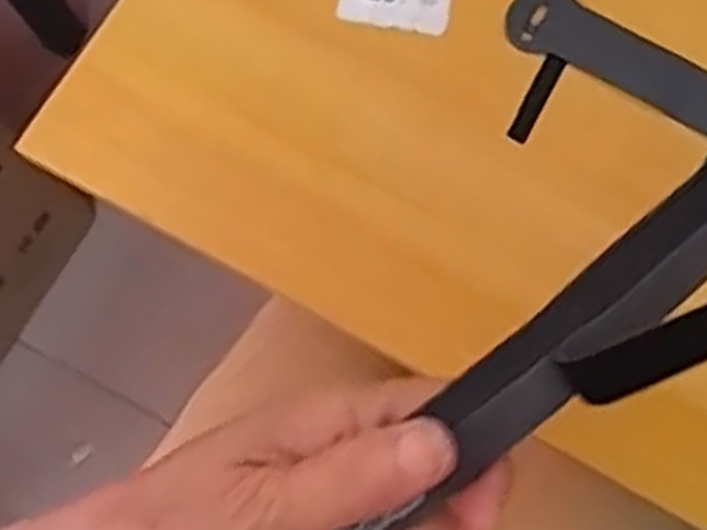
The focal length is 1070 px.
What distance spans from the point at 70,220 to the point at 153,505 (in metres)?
0.68

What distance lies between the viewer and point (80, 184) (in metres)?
0.47

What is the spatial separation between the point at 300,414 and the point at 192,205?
0.20m

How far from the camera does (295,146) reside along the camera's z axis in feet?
1.52

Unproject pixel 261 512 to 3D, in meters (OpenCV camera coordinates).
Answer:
(-0.022, 0.060, 0.273)

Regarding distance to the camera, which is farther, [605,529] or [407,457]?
[605,529]

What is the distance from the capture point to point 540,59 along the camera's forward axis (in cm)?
46.2

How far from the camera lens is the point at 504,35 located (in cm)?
46.6

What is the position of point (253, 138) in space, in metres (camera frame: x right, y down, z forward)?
(-0.043, -0.055, 0.465)

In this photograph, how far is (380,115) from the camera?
1.522 feet

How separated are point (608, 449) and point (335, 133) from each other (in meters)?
0.18

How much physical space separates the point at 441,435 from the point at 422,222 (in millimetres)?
204

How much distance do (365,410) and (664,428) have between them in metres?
0.23

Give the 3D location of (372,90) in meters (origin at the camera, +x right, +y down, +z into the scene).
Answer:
(0.008, -0.077, 0.466)

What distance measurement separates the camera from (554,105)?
45.8 centimetres

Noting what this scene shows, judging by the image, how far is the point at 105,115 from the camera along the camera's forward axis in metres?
0.46

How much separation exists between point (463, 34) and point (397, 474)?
0.830ft

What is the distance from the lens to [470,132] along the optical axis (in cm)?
45.9

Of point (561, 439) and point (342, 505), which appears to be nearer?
point (342, 505)

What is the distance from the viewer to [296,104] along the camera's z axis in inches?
18.29
